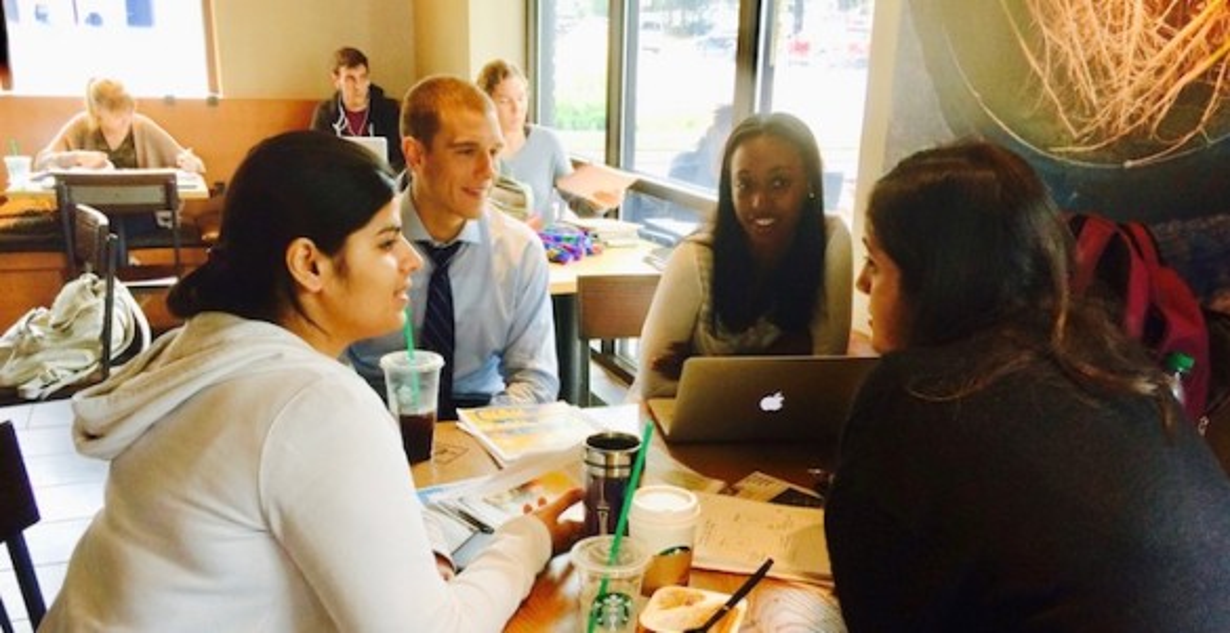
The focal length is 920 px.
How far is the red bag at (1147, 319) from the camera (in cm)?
140.2
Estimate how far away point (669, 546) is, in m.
1.102
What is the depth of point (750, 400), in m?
1.517
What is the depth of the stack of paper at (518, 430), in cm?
160.5
